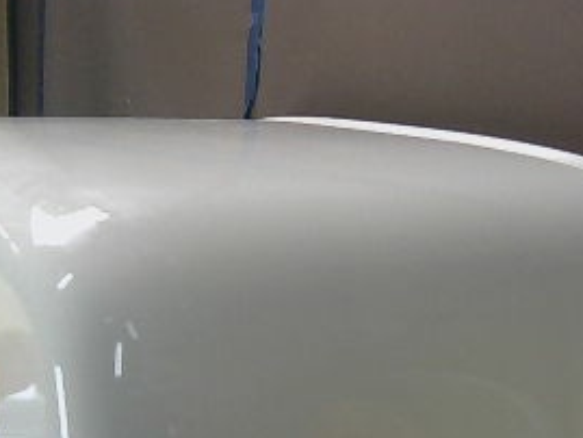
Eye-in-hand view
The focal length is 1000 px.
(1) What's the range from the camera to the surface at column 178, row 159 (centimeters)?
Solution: The surface at column 178, row 159 sits about 19.8 centimeters away.
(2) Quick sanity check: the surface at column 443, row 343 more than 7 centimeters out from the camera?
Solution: yes
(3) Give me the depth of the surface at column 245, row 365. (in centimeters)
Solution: Around 15.4 centimeters.
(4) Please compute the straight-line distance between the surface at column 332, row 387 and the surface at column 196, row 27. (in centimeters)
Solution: approx 30.8 centimeters
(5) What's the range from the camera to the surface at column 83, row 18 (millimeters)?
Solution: Looks like 547 millimeters.
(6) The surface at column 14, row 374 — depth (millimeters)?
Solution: 159 millimeters.
